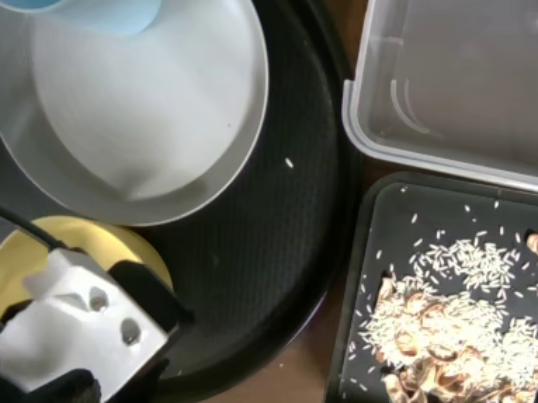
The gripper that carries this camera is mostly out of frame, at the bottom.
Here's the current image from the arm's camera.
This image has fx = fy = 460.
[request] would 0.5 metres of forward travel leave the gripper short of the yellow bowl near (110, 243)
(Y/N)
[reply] N
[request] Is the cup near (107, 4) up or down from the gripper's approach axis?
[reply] Up
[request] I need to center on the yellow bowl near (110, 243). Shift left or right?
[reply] Left
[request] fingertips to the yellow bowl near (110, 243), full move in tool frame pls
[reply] Left 13.1 centimetres, then down 5.8 centimetres, then forward 18.7 centimetres
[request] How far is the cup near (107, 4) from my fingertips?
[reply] About 23.2 centimetres
